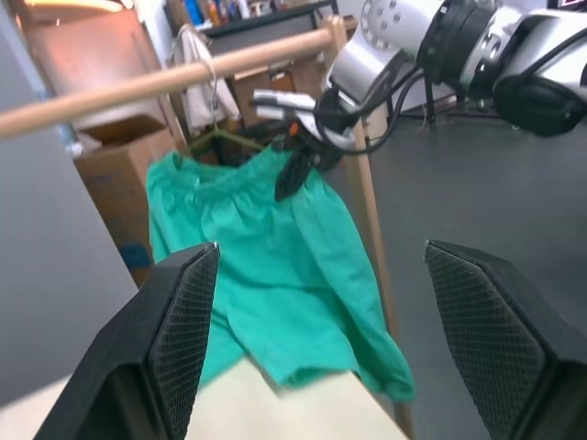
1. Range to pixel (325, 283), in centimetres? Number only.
43.8
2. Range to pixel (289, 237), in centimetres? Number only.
44.5
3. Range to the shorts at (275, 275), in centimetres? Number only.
45.6
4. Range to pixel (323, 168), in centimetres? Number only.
39.2
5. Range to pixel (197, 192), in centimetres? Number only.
45.1
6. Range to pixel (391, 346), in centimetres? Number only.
39.6
